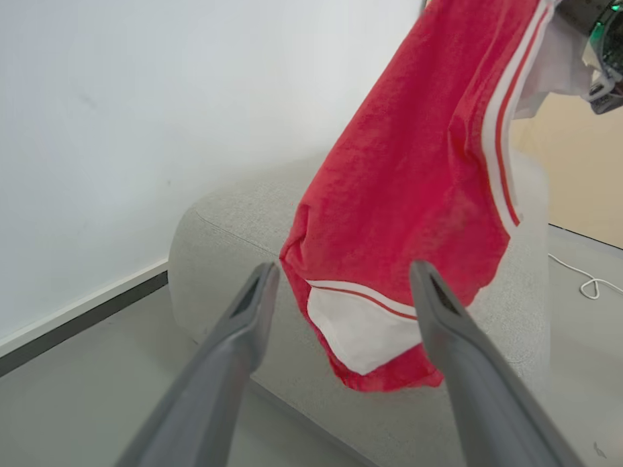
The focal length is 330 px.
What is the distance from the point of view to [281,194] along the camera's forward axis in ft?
1.759

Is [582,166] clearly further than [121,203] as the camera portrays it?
Yes

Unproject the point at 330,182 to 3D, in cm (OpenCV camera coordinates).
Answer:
(1.5, -3.8, 24.3)

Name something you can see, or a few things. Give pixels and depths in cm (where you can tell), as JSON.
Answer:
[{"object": "seat", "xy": [228, 239], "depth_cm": 47.1}, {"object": "hanging garment", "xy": [416, 172]}]

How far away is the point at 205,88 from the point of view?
2.320 ft

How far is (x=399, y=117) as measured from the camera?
8.60 inches

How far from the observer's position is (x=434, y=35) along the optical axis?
0.647 feet

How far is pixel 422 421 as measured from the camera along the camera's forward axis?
0.355 metres

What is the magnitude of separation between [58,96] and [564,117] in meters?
1.562

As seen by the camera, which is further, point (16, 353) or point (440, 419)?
point (16, 353)

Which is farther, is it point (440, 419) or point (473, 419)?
point (440, 419)

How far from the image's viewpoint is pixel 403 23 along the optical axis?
1.337 meters

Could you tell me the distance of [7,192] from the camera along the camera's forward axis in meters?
0.495

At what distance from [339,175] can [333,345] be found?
0.170 m

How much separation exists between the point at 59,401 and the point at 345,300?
56.8 centimetres

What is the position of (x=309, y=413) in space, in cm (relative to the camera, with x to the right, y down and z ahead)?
(-0.2, 26.1, 46.2)

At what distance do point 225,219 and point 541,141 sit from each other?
1.384 metres

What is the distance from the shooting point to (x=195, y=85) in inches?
26.96
